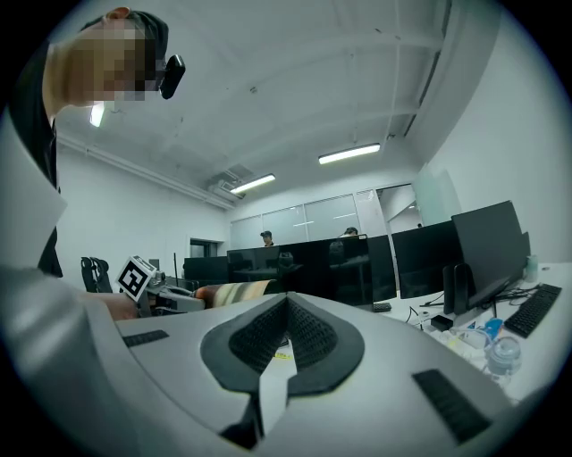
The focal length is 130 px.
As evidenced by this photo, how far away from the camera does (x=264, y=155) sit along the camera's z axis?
10.320 ft

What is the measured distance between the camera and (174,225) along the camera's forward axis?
2.698 metres

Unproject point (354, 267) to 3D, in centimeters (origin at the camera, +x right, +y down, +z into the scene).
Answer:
(22.8, 14.0, 42.9)

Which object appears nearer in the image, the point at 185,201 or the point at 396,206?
the point at 396,206

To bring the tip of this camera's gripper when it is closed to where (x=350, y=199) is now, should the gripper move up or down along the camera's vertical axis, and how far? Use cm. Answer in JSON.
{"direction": "up", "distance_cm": 66.2}

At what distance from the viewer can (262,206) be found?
364.6 centimetres

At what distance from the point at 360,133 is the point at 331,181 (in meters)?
1.356

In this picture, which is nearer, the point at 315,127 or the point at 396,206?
the point at 315,127

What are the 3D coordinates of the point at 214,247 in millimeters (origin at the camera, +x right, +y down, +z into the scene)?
(-2328, 661, 3958)

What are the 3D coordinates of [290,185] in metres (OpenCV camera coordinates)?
(0.047, -1.086, 3.414)

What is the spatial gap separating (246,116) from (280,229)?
2.552m

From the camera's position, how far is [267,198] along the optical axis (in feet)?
11.880

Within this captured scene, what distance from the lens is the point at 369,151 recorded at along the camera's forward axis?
82.50 inches

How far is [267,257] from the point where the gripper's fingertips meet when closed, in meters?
0.459

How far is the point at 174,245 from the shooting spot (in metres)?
2.633

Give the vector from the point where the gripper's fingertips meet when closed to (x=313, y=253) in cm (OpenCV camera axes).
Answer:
(10.0, 4.4, 38.3)

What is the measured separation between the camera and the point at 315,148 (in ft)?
9.917

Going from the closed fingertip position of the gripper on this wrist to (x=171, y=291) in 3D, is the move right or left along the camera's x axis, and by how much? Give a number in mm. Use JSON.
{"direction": "left", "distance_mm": 259}

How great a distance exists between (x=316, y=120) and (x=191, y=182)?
11.404ft

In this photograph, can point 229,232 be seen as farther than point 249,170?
Yes

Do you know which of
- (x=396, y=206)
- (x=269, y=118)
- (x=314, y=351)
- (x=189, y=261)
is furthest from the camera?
(x=396, y=206)

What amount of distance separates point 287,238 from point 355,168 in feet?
7.683

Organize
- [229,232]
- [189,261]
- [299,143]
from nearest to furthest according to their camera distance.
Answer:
1. [189,261]
2. [299,143]
3. [229,232]

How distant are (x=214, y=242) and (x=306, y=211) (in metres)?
2.966

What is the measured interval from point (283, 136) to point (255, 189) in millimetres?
1818

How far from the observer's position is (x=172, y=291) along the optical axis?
235mm

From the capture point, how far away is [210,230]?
3634 mm
